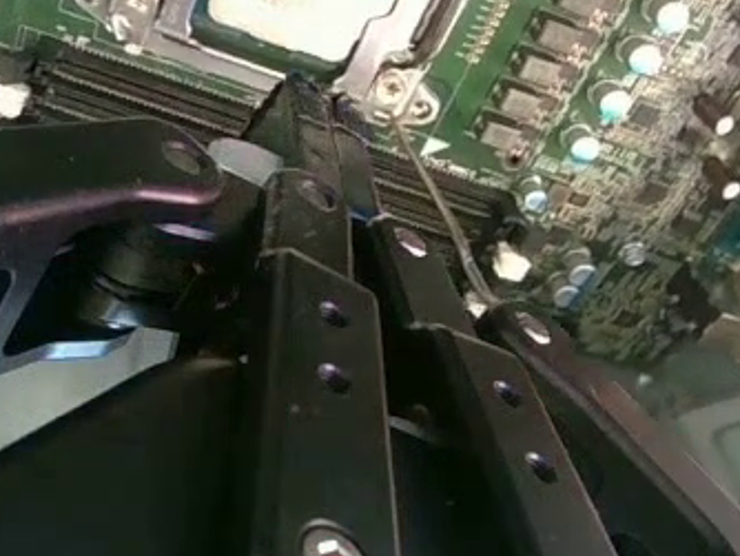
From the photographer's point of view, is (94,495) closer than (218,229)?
Yes

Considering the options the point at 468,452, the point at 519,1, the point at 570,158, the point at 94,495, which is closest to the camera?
the point at 94,495

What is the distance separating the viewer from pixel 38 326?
3.90 inches

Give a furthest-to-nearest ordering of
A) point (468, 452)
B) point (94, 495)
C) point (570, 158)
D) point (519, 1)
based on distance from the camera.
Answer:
point (570, 158)
point (519, 1)
point (468, 452)
point (94, 495)

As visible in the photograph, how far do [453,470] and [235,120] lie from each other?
16.4cm

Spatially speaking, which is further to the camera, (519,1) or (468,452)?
(519,1)

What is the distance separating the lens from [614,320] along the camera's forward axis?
0.30 metres

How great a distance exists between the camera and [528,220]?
0.850 feet

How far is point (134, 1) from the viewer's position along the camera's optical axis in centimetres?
20.9

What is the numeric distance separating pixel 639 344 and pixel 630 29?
11.2 centimetres

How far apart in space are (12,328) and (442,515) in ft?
0.17

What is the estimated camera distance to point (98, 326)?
0.340 feet

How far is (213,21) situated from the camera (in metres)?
0.22

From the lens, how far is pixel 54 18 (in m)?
0.21

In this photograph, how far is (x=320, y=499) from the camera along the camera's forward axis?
0.07 meters

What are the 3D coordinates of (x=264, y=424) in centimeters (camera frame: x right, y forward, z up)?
(-0.9, 7.4, -1.2)

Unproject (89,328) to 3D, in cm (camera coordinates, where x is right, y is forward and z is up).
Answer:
(-3.3, 10.3, -0.6)

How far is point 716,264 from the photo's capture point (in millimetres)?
284

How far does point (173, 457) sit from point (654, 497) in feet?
0.19

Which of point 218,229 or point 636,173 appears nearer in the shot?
point 218,229

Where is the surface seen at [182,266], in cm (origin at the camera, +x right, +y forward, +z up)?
(-2.3, 10.8, 0.1)

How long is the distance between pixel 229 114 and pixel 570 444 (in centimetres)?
15.3
